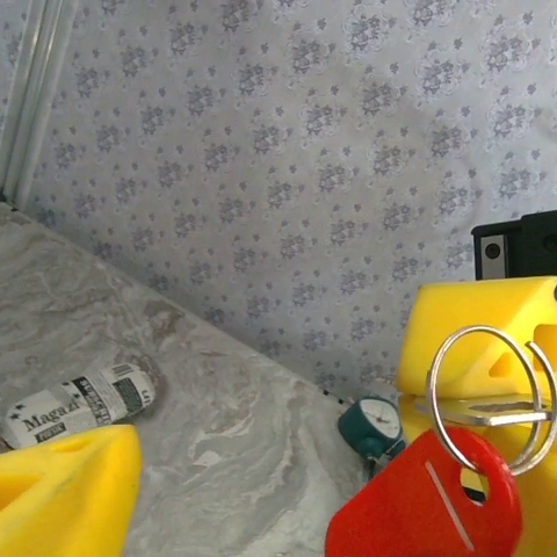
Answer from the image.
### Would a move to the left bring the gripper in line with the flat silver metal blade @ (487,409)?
No

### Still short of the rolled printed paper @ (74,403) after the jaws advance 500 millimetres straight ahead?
No

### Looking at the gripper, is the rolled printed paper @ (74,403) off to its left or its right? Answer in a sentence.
Measured against the claw, the rolled printed paper @ (74,403) lies left.

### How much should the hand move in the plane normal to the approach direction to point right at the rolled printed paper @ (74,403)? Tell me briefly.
Move 241 millimetres left and 240 millimetres down.

